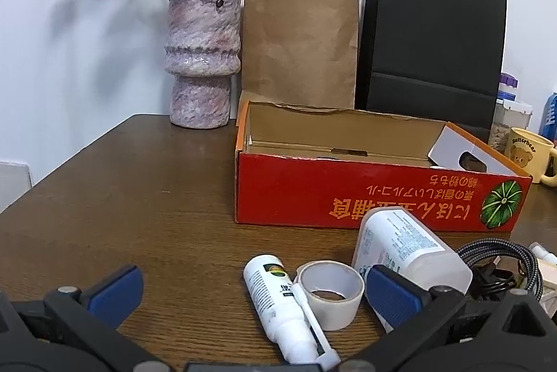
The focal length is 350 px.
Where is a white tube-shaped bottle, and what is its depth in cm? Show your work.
Location: (281, 310)
Edges: (262, 328), (308, 303)
Size in the image = √((308 − 262)² + (328 − 303)²) = 52 px
True size ≈ 3.0 cm
Distance = focal length × true size / size in the image = 350 × 3.0 / 52 = 20.2 cm
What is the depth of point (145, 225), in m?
0.31
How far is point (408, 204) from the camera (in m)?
0.31
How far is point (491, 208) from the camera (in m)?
0.32
